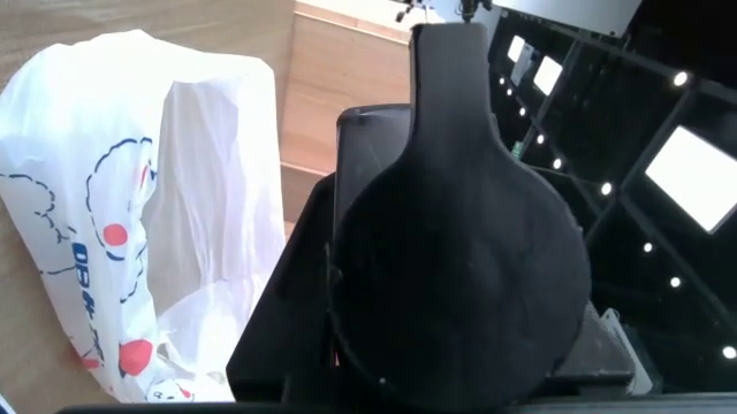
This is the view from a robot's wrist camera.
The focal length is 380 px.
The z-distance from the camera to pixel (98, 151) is 8.2 in.
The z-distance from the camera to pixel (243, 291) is 17.1 in.
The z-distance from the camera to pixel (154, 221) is 14.7 in.
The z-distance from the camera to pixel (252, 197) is 14.5 in.
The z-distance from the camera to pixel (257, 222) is 15.3 in.
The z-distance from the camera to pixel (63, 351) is 12.4 in.
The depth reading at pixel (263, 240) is 16.1 in.
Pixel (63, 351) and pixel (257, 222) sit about 7.6 in from each other.
